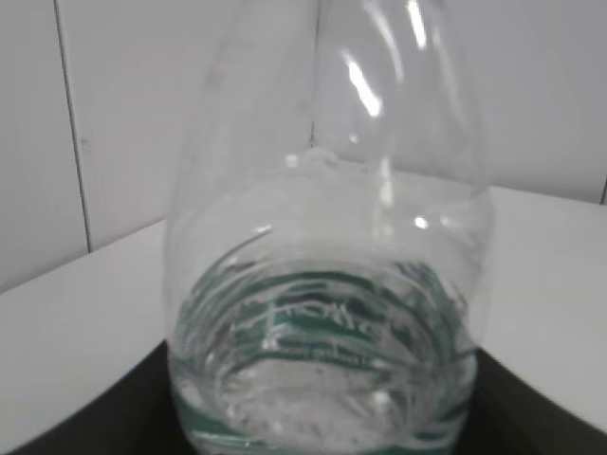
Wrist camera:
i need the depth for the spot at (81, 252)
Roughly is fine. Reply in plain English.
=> The spot at (81, 252) sits about 394 mm away.
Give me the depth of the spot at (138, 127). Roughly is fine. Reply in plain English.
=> Somewhere near 413 mm.
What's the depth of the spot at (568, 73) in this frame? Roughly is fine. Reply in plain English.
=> The camera is 537 mm from the spot at (568, 73).
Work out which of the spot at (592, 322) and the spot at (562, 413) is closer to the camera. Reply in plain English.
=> It looks like the spot at (562, 413) is nearer.
